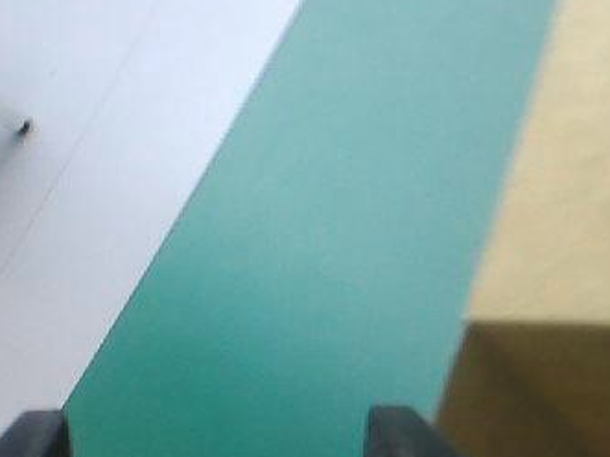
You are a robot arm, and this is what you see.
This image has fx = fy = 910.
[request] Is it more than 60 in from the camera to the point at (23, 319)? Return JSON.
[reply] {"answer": true}
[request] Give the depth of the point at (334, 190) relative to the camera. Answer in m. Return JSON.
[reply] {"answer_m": 0.586}
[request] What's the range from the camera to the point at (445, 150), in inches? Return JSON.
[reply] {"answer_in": 21.2}
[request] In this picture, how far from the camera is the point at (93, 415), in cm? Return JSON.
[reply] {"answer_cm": 65.8}
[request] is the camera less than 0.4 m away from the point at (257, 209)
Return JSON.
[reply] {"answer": false}
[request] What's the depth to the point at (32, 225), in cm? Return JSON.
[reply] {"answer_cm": 264.0}
